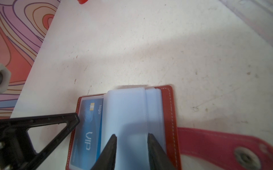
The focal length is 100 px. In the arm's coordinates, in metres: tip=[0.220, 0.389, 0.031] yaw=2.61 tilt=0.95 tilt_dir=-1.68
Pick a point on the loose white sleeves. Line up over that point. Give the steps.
Loose white sleeves: at (125, 110)
Spot straight below the gripper: (130, 138)
Error right in the image: about -0.005 m
Error up in the image: about 0.026 m
Image right, in the arm's axes = (cos(yaw), sin(yaw)) = (cos(2.61), sin(2.61)) = (-0.862, 0.507)
Image up, in the arm's axes = (-sin(yaw), cos(yaw)) = (-0.507, -0.862)
Move = error right * image right + error up * image up = -0.005 * (-0.862, 0.507) + 0.026 * (-0.507, -0.862) = (-0.009, -0.025) m
Target = tip + move = (0.220, 0.389) + (-0.009, -0.025) = (0.211, 0.364) m
Length of the move = sqrt((-0.009)^2 + (-0.025)^2) = 0.027 m
Lined up before moving (within 0.02 m)? 0.027 >= 0.02, so no
